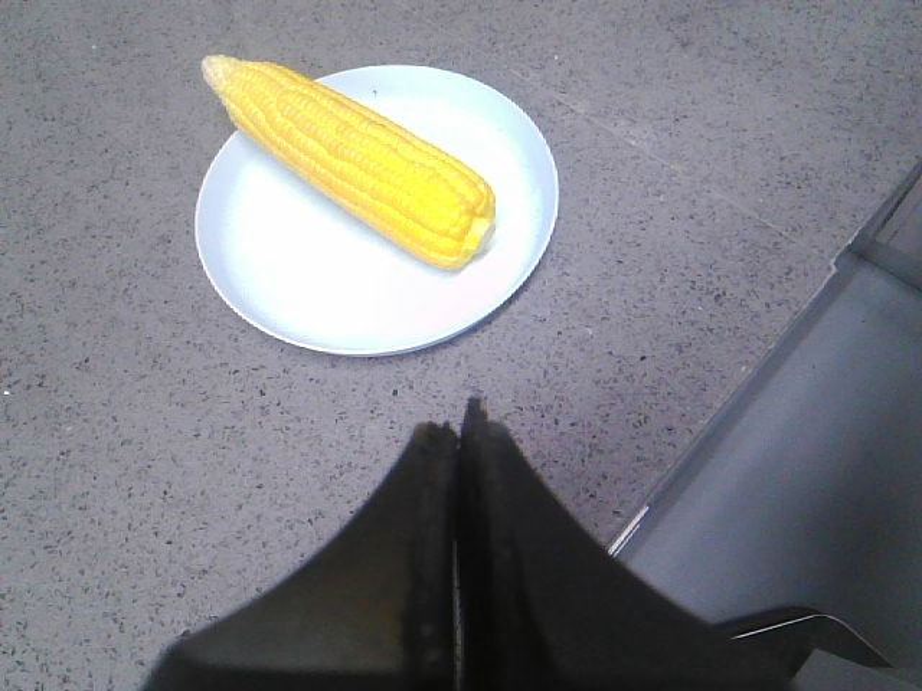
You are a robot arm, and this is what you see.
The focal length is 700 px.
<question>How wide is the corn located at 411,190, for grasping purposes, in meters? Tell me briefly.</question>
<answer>Width-wise, the corn located at 411,190 comes in at 0.045 m.</answer>
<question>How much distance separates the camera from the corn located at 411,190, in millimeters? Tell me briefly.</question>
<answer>The estimated depth of the corn located at 411,190 from the camera is 320 mm.</answer>
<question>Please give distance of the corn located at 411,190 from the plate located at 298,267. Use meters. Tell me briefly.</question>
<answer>distance from the corn located at 411,190 to the plate located at 298,267 is roughly 0.078 m</answer>
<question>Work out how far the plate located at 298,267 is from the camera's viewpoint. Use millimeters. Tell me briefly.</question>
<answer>The plate located at 298,267 has a depth from the camera of 358 mm.</answer>
